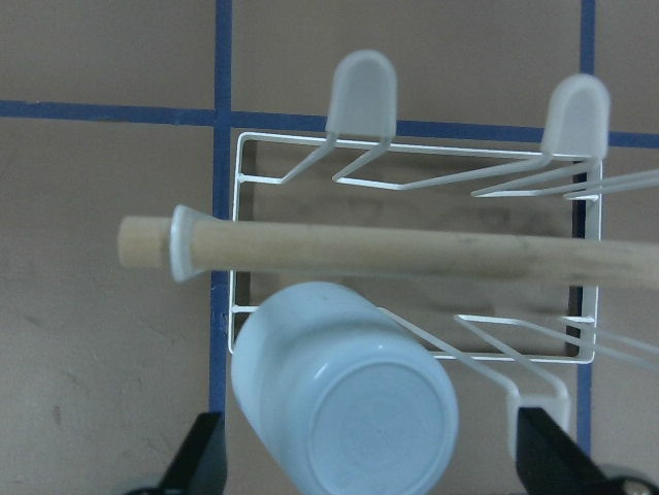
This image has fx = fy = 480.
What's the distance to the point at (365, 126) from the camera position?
14.4 centimetres
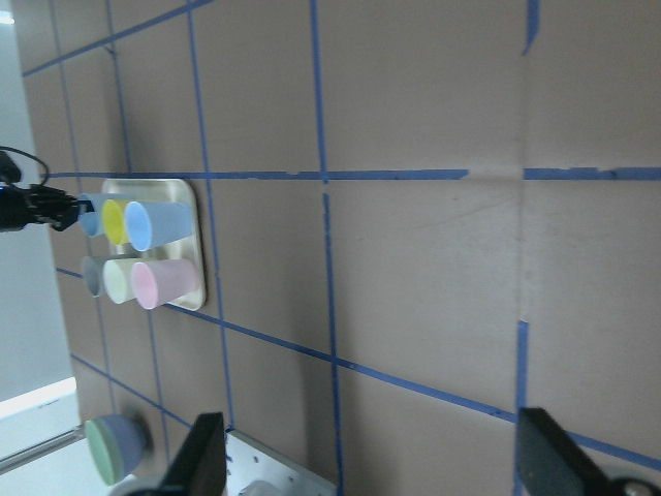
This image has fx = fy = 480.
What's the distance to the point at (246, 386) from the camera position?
76.8 centimetres
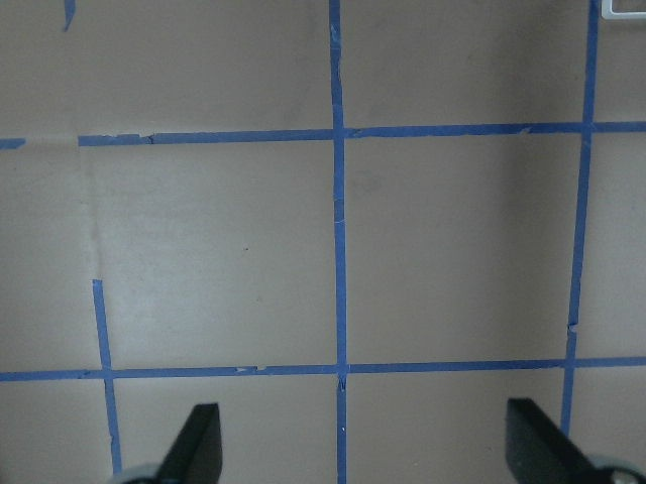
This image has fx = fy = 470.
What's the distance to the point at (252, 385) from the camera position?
49.3 centimetres
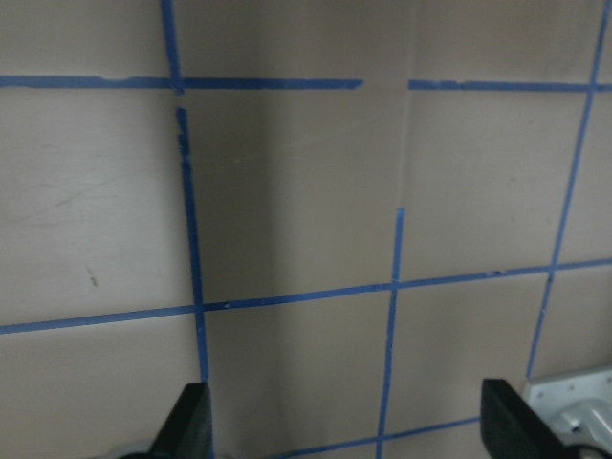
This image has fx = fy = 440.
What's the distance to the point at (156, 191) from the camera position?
44.5 centimetres
